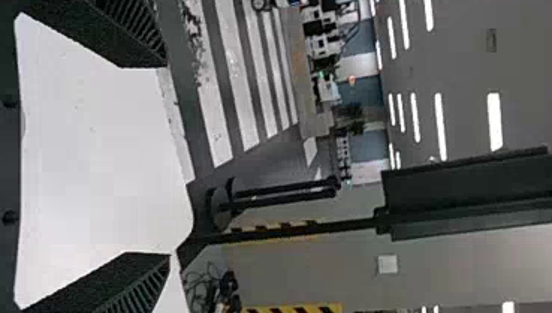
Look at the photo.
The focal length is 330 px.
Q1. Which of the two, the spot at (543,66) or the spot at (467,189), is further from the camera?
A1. the spot at (543,66)

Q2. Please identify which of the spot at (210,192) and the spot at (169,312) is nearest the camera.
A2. the spot at (169,312)

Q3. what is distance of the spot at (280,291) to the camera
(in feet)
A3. 7.8 ft

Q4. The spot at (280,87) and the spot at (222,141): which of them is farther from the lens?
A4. the spot at (280,87)

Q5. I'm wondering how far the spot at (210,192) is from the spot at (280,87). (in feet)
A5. 10.4 ft

